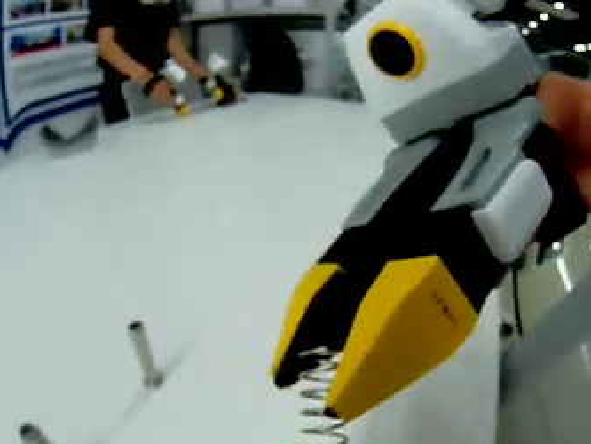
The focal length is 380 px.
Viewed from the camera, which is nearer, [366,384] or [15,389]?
[366,384]

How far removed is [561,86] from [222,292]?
33.3 centimetres

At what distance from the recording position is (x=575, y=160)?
0.150 meters

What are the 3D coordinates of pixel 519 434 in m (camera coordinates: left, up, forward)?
(-0.171, -0.156, 0.216)

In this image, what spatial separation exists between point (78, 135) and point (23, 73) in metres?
1.459

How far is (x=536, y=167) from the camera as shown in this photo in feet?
0.343

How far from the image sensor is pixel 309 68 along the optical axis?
228.9cm

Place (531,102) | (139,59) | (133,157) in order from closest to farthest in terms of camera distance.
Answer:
1. (531,102)
2. (133,157)
3. (139,59)

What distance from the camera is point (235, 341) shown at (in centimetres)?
30.5

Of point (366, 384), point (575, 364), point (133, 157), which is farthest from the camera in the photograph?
point (133, 157)

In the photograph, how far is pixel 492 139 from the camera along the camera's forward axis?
125 millimetres

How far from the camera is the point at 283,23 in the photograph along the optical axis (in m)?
2.246

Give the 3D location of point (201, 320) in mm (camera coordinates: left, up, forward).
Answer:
(87, -88, 328)

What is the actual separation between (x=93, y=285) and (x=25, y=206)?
359 millimetres

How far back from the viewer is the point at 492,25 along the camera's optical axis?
0.420ft

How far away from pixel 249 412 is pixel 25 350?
0.745 feet

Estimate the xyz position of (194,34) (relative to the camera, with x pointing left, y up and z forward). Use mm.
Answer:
(829, 1558, 2754)

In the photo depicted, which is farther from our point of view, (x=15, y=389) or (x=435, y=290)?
(x=15, y=389)

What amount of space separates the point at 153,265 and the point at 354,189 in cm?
35.9

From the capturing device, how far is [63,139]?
0.850m

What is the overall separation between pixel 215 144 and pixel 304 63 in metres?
1.648

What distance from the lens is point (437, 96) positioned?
147 millimetres

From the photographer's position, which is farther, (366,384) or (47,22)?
(47,22)
